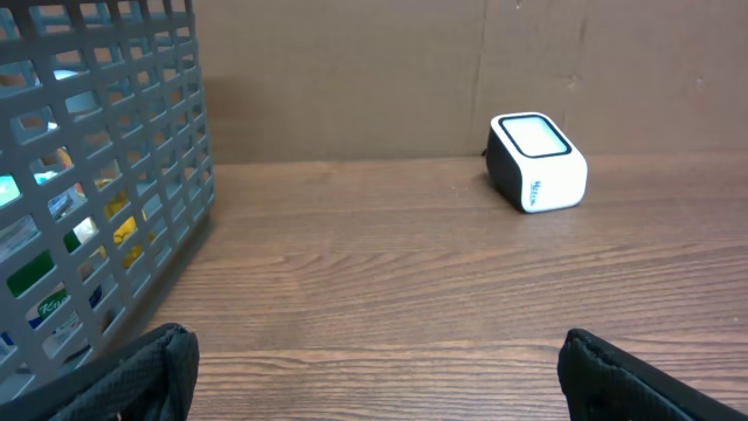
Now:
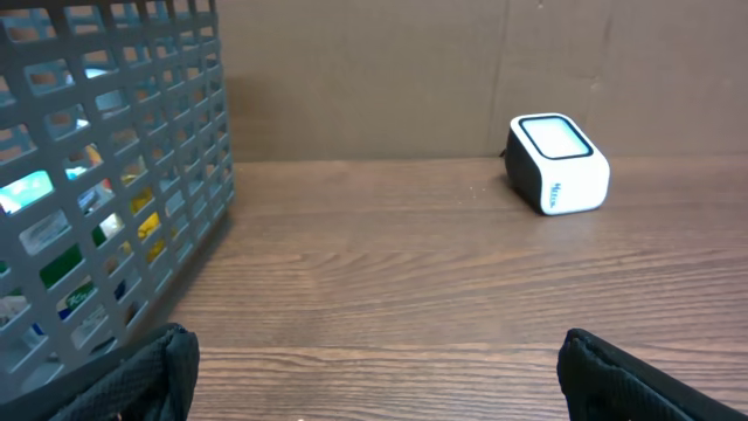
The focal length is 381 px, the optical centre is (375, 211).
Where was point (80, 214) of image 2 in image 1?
[50, 220]
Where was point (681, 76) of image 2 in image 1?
[655, 76]
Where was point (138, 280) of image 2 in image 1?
[114, 285]
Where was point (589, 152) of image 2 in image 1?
[567, 150]
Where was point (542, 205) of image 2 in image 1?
[523, 203]
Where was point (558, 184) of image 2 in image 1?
[537, 182]
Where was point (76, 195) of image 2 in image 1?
[46, 200]
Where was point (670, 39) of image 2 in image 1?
[643, 39]
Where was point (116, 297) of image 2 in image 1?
[91, 304]
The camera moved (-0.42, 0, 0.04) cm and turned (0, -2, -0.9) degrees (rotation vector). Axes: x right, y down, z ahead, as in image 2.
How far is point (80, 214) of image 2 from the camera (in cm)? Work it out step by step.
In image 1: (50, 220)
Lens distortion: small
With the camera's turn undone = (50, 220) rotated by (0, 2, 0.9) degrees = (72, 215)
Parallax in x = 72 - 80 = -8 px, too small to triangulate
Estimated depth ≈ 20.8 cm
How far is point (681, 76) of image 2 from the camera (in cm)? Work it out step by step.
In image 1: (655, 76)
Lens distortion: small
With the camera's turn undone = (655, 76) rotated by (0, 2, 0.9) degrees = (678, 77)
Parallax in x = 678 - 681 = -3 px, too small to triangulate
Estimated depth ≈ 55.3 cm
